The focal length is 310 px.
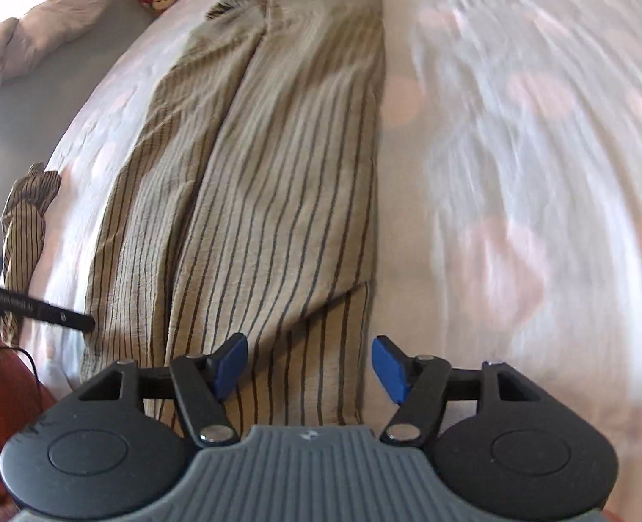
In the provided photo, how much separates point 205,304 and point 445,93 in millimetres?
258

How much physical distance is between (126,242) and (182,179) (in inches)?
3.52

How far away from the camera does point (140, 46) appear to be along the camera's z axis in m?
0.674

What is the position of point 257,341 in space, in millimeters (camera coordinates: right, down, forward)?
(-38, 48, 187)

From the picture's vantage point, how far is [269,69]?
12.67 inches

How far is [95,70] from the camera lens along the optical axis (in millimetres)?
1293

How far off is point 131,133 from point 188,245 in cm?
29.4

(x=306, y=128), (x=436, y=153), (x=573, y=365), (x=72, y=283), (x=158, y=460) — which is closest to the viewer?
(x=158, y=460)

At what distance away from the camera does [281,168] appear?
0.248m

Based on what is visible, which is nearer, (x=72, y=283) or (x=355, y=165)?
(x=355, y=165)

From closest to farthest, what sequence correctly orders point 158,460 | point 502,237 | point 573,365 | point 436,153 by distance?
1. point 158,460
2. point 573,365
3. point 502,237
4. point 436,153

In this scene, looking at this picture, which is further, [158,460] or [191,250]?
[191,250]

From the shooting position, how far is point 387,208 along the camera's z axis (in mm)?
206

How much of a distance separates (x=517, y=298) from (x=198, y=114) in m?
0.369

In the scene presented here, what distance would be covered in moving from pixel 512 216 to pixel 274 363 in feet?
0.573

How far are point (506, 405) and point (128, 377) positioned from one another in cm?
9.7

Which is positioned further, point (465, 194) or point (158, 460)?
point (465, 194)

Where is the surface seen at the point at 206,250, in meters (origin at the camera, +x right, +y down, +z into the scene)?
(-0.089, -0.008, 0.238)

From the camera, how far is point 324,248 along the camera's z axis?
0.203m

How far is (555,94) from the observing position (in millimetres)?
201

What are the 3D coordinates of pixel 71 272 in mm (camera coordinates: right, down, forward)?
(-334, 11, 333)

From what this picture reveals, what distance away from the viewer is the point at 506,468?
0.042 m

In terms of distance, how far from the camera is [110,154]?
40.1cm
